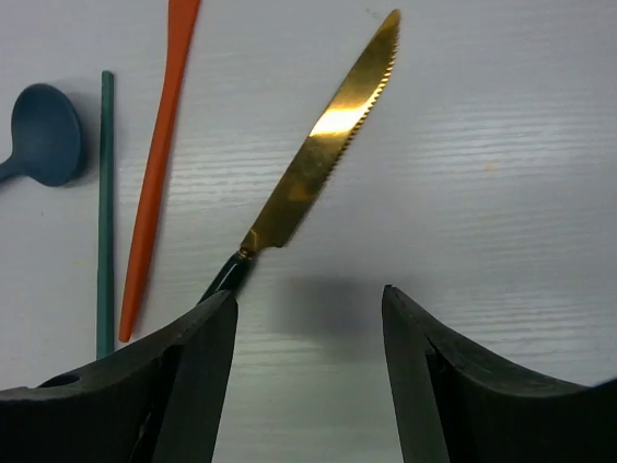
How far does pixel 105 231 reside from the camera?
0.193 m

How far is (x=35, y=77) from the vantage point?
0.641 feet

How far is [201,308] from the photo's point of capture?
0.410ft

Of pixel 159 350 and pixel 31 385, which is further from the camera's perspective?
pixel 31 385

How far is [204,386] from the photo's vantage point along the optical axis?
110 millimetres

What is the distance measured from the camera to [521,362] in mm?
173

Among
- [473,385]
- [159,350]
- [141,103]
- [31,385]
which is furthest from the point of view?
[31,385]

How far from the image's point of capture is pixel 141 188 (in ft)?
0.619

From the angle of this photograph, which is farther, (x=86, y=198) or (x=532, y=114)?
(x=86, y=198)

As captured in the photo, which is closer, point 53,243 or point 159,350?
point 159,350

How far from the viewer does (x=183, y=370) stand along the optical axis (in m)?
0.094

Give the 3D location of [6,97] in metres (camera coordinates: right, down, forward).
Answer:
(-0.136, -0.060, 0.198)

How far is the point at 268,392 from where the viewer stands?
191 millimetres

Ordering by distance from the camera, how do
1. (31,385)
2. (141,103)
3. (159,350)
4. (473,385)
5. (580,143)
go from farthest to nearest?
(31,385)
(141,103)
(580,143)
(159,350)
(473,385)

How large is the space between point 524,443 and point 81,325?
0.665ft

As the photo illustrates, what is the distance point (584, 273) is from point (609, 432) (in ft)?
0.510

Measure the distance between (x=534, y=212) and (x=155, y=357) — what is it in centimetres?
14.8

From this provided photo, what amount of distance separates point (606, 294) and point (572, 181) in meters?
0.048

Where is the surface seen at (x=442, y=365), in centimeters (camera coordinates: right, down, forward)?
(2.6, 2.6, 8.2)

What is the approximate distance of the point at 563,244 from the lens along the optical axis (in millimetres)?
167

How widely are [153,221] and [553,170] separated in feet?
0.544

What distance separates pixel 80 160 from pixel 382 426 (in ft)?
0.561

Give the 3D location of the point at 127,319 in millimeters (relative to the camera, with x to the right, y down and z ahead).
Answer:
(-80, 39, 193)
